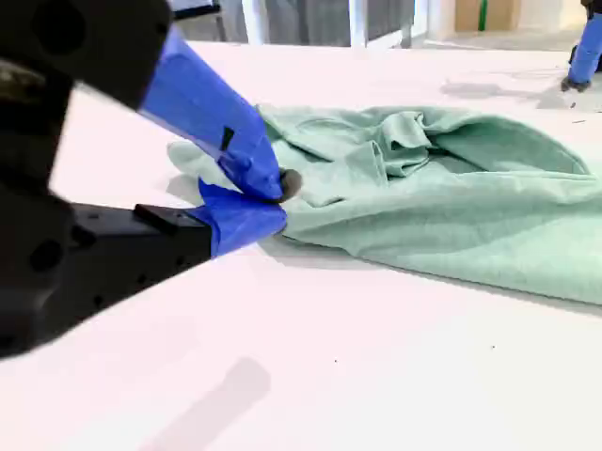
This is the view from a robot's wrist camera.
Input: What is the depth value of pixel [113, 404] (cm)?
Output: 13.9 cm from the camera.
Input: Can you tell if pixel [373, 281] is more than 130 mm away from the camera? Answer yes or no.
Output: yes
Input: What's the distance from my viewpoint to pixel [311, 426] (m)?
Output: About 0.126 m.
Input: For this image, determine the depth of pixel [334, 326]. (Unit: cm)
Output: Pixel [334, 326] sits about 16.1 cm away.
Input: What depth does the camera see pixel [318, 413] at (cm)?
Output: 12.9 cm or so.
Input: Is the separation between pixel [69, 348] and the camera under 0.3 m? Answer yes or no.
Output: yes
